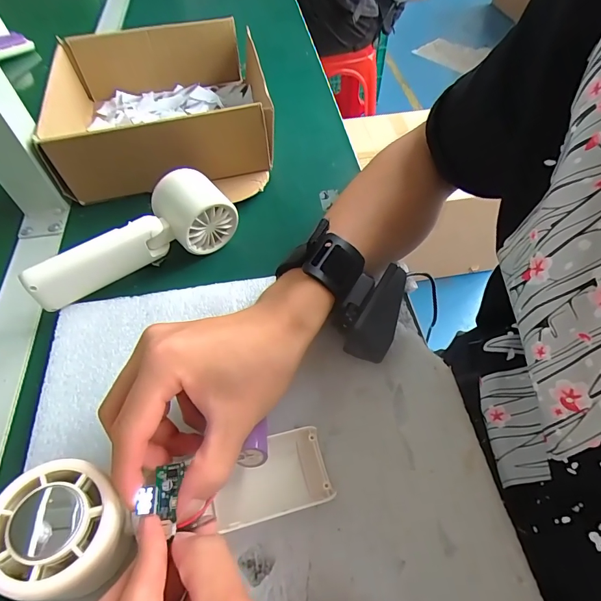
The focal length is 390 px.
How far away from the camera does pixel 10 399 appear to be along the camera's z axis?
0.280 metres

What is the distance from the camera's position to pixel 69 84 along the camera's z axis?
43.7 centimetres

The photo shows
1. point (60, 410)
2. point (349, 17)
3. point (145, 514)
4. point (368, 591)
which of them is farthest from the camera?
point (349, 17)

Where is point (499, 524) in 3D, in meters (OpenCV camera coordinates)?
(0.112, 0.125, 0.220)

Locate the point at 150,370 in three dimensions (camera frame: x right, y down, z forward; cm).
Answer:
(-7.1, 3.3, 18.5)

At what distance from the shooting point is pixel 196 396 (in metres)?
0.196

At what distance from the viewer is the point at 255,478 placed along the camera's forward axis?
0.228m

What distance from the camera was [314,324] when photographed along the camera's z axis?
0.236 meters

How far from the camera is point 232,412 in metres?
0.200

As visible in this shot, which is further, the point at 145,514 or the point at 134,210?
the point at 134,210

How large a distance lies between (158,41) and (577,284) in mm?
516

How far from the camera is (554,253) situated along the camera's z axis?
0.205 meters

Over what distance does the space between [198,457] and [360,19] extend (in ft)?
4.209

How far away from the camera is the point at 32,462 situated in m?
0.245

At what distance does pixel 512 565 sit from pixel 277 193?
33.7 cm

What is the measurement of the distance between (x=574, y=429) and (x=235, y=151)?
1.128ft

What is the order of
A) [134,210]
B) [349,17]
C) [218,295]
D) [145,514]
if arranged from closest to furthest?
[145,514] < [218,295] < [134,210] < [349,17]

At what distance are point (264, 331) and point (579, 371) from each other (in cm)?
17.0

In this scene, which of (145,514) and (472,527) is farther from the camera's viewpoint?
(472,527)

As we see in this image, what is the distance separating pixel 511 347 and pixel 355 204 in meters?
0.168

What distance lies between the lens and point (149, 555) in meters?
0.168

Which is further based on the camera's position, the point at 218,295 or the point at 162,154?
the point at 162,154

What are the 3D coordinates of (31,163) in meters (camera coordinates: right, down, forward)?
(-0.237, -0.121, 0.344)
